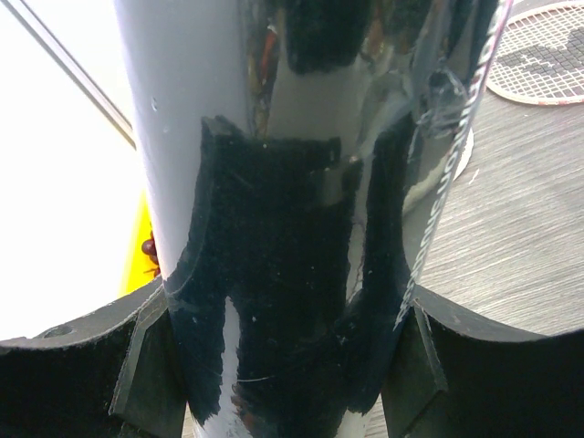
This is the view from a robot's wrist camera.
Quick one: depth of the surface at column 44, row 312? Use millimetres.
403 mm
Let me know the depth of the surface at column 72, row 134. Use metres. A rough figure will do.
0.55 m
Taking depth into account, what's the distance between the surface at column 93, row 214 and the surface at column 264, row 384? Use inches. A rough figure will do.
21 in
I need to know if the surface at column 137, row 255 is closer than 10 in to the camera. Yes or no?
no
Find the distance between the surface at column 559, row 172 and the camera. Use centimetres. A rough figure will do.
37 cm
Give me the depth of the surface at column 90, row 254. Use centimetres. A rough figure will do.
50 cm
